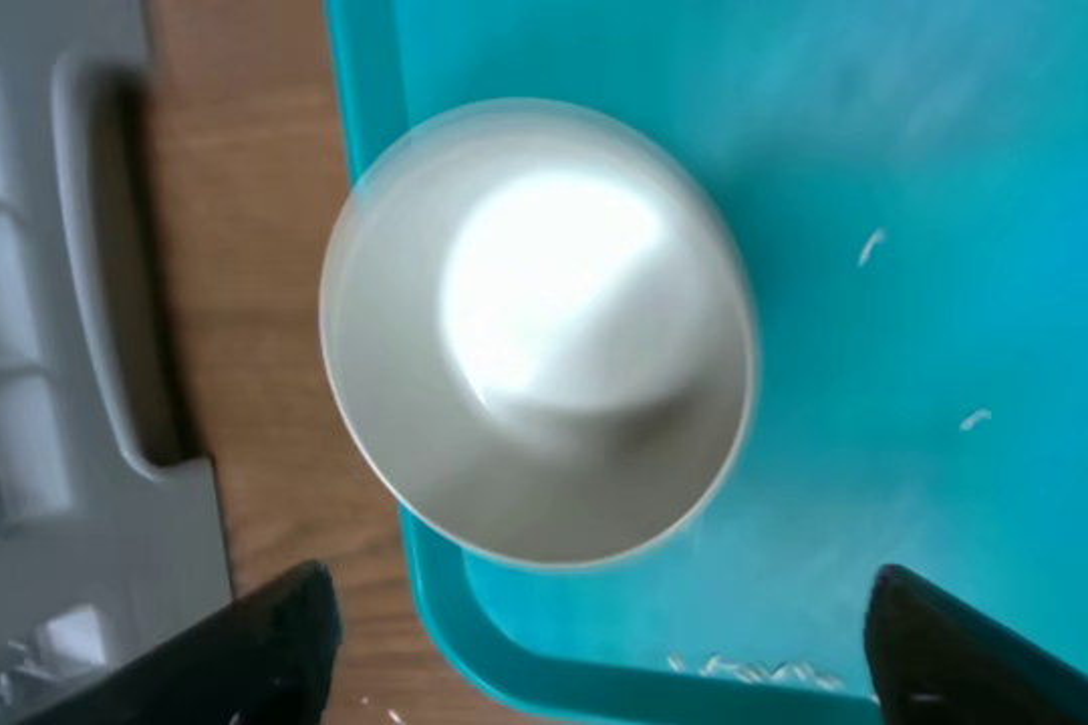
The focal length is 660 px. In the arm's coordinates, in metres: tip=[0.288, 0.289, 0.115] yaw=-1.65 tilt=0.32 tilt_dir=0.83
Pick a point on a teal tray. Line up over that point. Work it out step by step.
Teal tray: at (1014, 131)
Going straight down, the gripper lands at: (692, 397)
Error right in the image ≈ 0.079 m
Error up in the image ≈ 0.076 m
Image right, in the arm's axes = (cos(yaw), sin(yaw)) = (cos(-1.65), sin(-1.65)) = (-0.079, -0.997)
Image up, in the arm's axes = (-sin(yaw), cos(yaw)) = (0.997, -0.079)
Move = error right × image right + error up × image up = 0.079 × (-0.079, -0.997) + 0.076 × (0.997, -0.079) = (0.070, -0.085) m
New position = tip + move = (0.288, 0.289) + (0.070, -0.085) = (0.358, 0.204) m
Length of the move = √(0.070² + (-0.085)²) = 0.110 m
Lined up before the move (within 0.02 m)? 0.110 ≥ 0.02, so no
